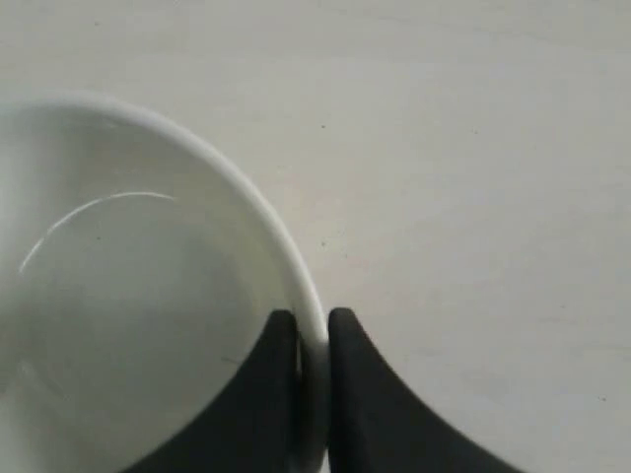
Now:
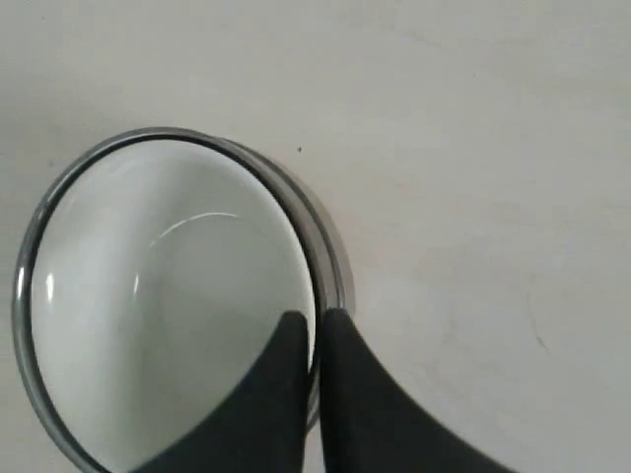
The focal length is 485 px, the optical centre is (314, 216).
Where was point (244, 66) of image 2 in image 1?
out of view
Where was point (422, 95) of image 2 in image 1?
out of view
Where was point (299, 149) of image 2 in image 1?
out of view
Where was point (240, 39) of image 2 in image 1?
out of view
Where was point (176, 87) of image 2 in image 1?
out of view
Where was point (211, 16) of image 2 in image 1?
out of view
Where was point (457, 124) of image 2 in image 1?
out of view
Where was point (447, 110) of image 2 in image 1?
out of view
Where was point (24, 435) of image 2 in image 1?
out of view
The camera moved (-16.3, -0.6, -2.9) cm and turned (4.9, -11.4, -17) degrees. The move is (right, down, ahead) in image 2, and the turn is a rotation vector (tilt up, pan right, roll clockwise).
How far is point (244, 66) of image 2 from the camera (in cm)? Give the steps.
Same point in image 1: out of view, so can't triangulate
Depth by eye ≈ 26.7 cm
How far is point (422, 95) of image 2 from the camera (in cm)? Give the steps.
Same point in image 1: out of view, so can't triangulate
Depth by eye ≈ 23.2 cm
